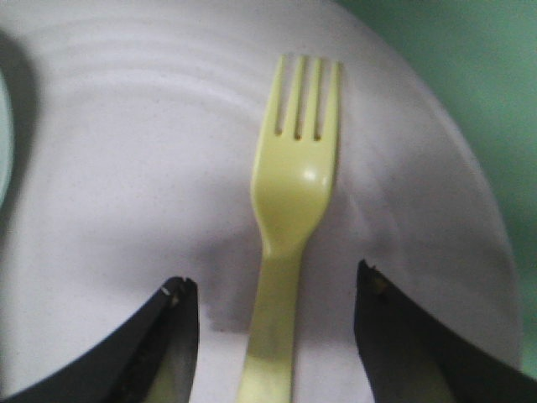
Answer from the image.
Pointing the fingers straight at the yellow fork calls for a shift of 6 millimeters right and 36 millimeters up.
Lining my fingers up with the plate seen at column 149, row 92 takes a sideways move of 40 millimeters left.
Along the tool axis, the yellow fork sits beyond the tool tip by 25 millimeters.
